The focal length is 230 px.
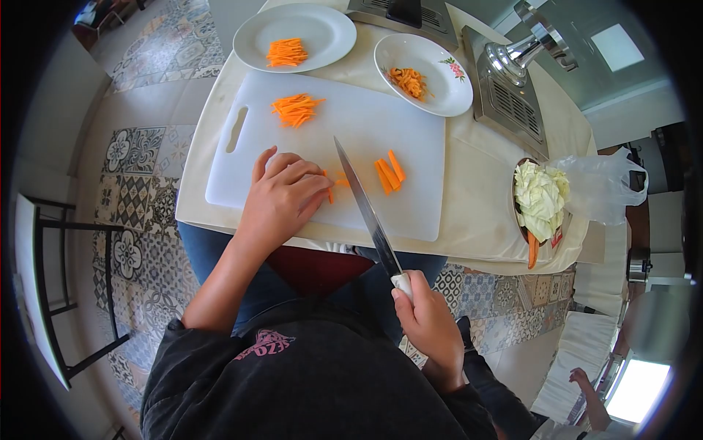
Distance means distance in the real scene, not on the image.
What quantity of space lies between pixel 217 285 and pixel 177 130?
119.2 centimetres

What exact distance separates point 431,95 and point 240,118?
0.33m

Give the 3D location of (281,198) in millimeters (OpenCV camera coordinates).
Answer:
(-77, -29, 227)

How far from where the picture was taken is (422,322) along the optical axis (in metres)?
0.23

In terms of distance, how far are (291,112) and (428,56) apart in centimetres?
32.1

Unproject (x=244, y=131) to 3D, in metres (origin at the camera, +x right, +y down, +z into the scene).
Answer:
(-0.158, -0.135, 0.275)

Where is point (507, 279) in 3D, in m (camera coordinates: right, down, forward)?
(1.064, 0.377, 1.282)

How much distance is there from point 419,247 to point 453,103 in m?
0.27

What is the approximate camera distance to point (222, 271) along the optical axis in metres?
0.24

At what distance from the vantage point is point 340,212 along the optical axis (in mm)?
300

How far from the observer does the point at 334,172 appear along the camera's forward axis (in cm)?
30.3

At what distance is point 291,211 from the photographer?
23.5cm

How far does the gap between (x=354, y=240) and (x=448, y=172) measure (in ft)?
0.66

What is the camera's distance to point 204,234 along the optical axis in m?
0.32

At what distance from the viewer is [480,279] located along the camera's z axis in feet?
3.99

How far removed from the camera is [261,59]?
10.86 inches

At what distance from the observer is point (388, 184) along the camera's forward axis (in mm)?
316
